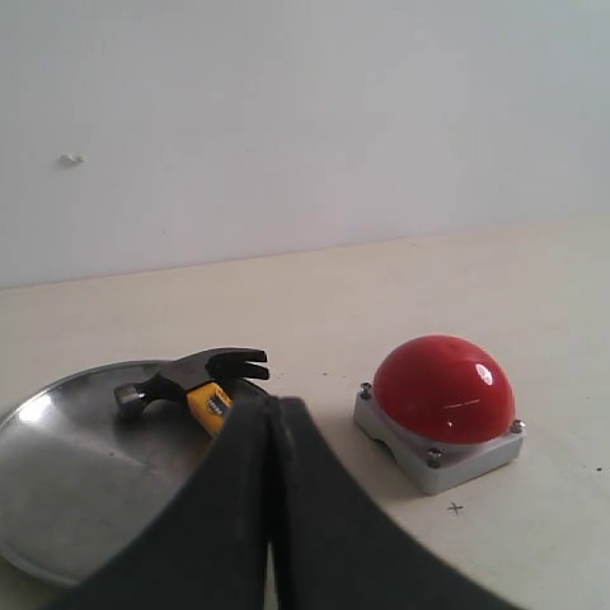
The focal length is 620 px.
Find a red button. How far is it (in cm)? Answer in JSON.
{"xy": [440, 386], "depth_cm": 38.8}
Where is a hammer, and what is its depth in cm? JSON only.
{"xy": [186, 380], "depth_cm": 44.1}
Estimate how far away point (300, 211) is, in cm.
70.2
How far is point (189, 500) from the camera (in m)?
0.080
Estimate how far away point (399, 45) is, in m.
0.651
